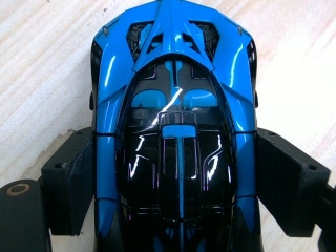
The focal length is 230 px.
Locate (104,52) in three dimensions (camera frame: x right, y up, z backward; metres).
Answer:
(-0.023, 0.027, -0.081)

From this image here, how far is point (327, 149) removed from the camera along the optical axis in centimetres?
11.3

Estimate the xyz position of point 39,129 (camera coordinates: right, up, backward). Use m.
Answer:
(-0.062, -0.002, -0.106)

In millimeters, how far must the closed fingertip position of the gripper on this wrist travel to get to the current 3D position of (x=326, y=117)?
75

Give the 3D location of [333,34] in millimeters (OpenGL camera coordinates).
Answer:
(83, 46, -120)

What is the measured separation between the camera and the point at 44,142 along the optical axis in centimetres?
10.5

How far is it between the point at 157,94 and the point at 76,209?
45 millimetres

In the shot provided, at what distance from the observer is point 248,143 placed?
0.081 metres

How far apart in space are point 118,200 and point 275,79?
94 mm

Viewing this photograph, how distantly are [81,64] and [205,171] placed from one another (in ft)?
0.262

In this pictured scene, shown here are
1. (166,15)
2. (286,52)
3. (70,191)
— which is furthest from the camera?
(286,52)

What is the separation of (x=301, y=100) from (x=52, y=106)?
0.400ft

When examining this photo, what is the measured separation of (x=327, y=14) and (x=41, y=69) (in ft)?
0.484

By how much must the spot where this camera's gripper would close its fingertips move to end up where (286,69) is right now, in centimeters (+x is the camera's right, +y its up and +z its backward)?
(5.7, 3.6, -0.2)

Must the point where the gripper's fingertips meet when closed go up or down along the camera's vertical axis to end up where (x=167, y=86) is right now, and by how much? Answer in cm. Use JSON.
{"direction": "up", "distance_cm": 2.1}

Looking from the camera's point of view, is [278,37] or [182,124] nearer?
[182,124]

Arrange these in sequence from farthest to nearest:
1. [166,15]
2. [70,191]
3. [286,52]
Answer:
[286,52]
[166,15]
[70,191]

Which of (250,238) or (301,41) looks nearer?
(250,238)

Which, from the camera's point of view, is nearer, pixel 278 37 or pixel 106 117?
pixel 106 117

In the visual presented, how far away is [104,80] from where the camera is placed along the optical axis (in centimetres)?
7.9

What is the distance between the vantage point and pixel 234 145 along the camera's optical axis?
0.264 feet

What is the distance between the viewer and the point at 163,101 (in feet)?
0.259

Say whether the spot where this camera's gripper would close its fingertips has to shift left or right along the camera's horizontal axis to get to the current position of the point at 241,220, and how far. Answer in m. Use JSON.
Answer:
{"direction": "right", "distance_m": 0.022}

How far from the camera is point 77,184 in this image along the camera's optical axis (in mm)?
66

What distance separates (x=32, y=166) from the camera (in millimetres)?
104

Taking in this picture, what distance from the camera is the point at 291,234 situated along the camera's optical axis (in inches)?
2.82
